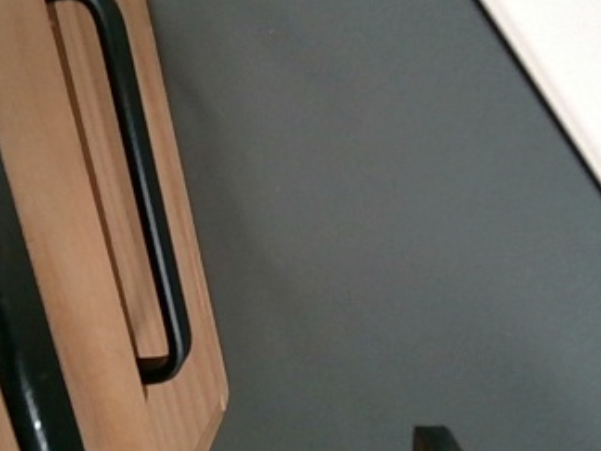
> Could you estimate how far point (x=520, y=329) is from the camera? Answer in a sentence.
The range from the camera to point (x=520, y=329) is 16.6 inches.
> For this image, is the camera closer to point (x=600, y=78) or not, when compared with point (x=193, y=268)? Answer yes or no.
Yes
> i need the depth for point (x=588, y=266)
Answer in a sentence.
In camera coordinates, point (x=588, y=266) has a depth of 15.8 inches.
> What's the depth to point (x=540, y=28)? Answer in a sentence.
Point (x=540, y=28) sits 14.0 inches from the camera.
